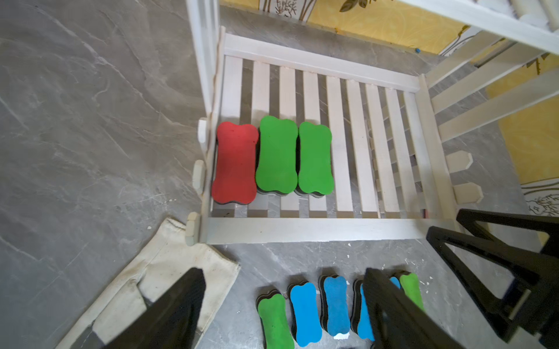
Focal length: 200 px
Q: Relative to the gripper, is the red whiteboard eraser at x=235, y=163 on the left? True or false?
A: true
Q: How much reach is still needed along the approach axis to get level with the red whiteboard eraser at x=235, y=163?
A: around 91 mm
